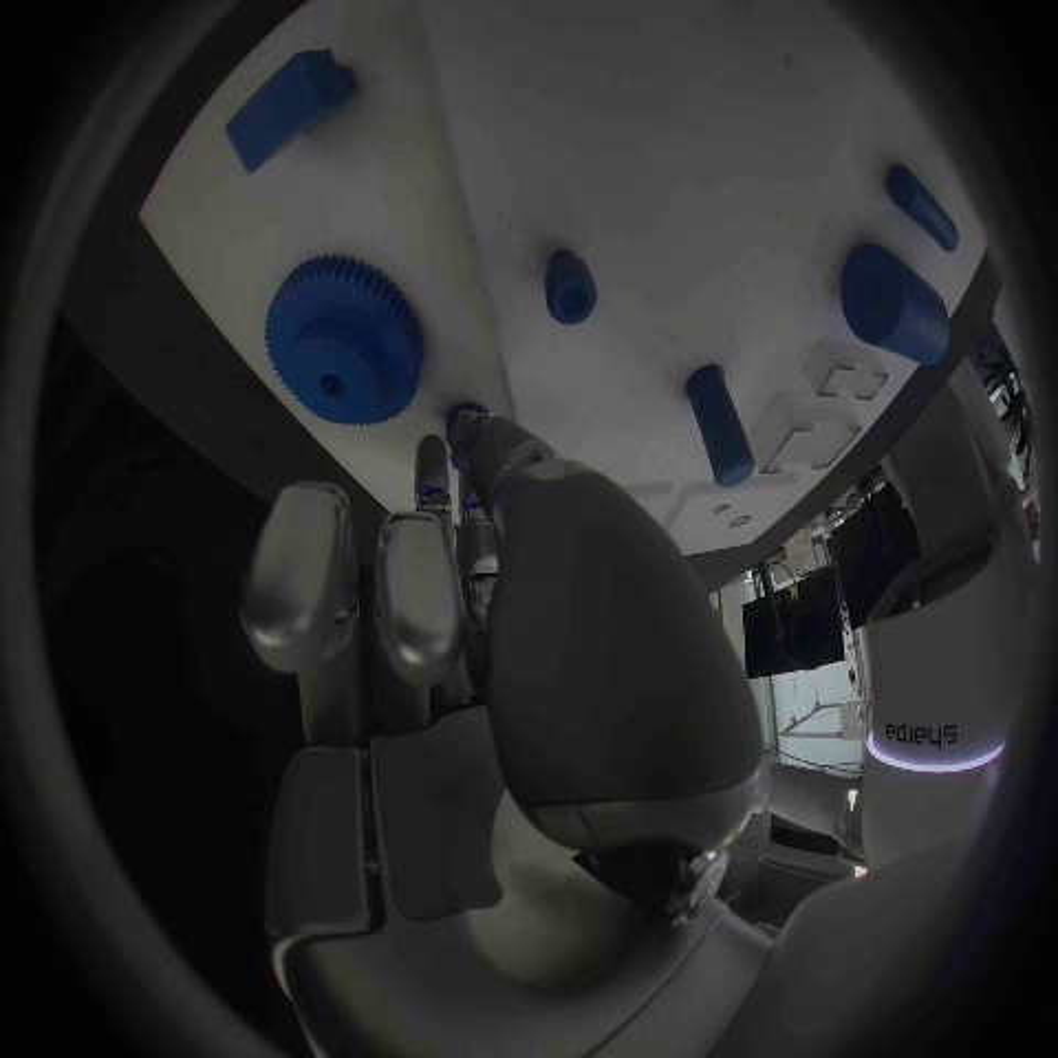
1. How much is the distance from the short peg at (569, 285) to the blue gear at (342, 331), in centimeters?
7.0cm
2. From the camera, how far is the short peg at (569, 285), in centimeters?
6.2cm
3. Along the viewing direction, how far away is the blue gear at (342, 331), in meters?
0.076m
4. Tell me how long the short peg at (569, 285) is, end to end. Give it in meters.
0.018m
